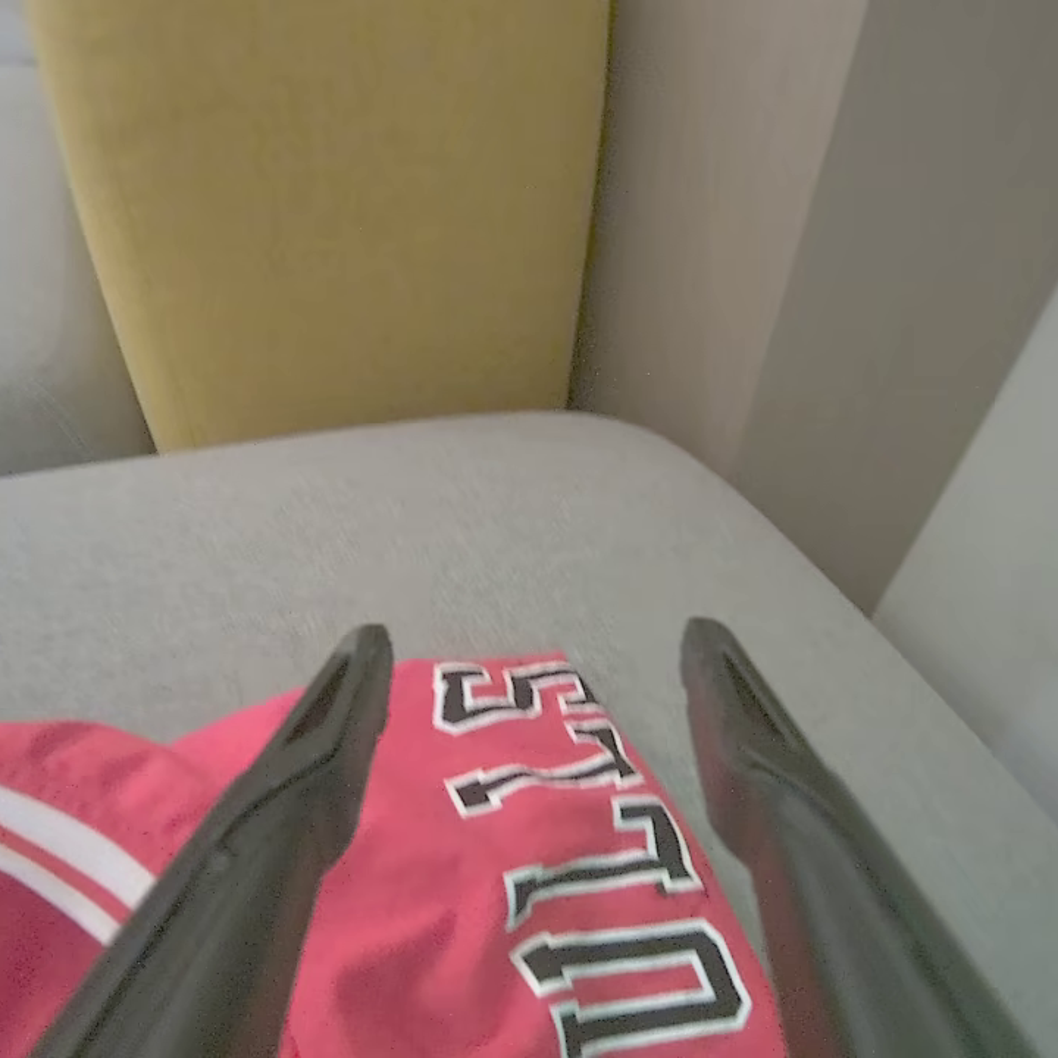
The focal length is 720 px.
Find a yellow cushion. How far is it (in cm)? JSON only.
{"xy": [331, 149], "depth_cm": 37.7}
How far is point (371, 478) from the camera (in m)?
0.349
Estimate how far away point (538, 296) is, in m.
0.489
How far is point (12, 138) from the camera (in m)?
0.783
